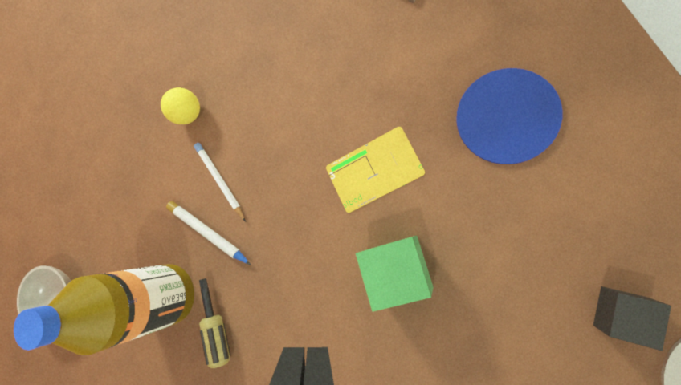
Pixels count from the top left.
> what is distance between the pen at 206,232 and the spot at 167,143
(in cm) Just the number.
12
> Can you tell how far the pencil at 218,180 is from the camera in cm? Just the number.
41
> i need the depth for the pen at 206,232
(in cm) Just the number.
40
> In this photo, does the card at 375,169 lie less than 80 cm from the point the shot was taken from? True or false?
true
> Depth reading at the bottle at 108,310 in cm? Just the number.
31
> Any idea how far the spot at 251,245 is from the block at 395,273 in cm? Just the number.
17
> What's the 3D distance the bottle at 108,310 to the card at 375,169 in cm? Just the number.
27
